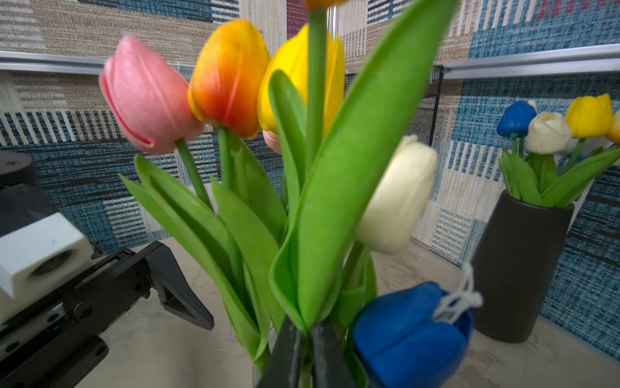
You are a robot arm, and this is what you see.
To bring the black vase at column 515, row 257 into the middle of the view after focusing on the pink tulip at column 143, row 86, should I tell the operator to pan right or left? right
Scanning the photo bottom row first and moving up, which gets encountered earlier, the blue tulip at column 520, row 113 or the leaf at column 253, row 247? the leaf
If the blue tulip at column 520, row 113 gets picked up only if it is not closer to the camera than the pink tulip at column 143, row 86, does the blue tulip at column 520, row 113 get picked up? yes
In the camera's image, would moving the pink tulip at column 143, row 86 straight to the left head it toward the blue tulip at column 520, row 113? no
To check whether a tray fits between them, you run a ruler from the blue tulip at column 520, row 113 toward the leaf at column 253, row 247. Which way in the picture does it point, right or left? left
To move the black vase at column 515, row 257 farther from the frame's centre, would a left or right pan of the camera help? left
